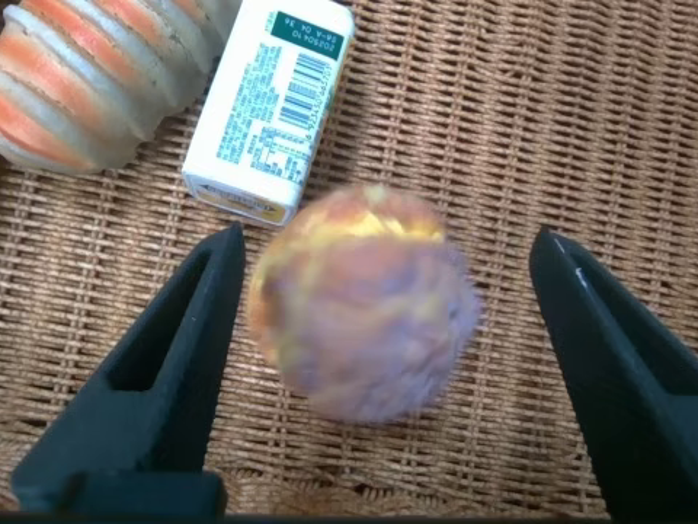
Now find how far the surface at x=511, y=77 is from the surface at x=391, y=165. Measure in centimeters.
approx. 7.6 cm
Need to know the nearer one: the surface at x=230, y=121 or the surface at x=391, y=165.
the surface at x=230, y=121
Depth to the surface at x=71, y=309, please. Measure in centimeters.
approx. 19.2 cm
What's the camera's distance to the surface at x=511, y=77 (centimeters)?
approx. 23.0 cm
